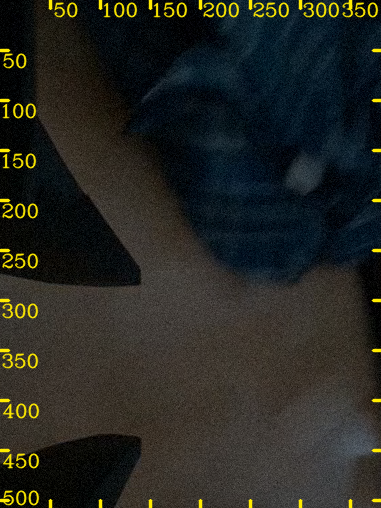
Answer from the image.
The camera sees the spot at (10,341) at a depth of 19 centimetres.
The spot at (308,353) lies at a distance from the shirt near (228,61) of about 26 centimetres.
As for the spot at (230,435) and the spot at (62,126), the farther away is the spot at (230,435).
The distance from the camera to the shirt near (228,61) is 24 centimetres.
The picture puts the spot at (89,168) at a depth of 25 centimetres.
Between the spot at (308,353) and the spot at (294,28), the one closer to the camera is the spot at (294,28).
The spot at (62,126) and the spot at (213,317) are 15 centimetres apart.
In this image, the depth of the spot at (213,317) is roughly 30 centimetres.
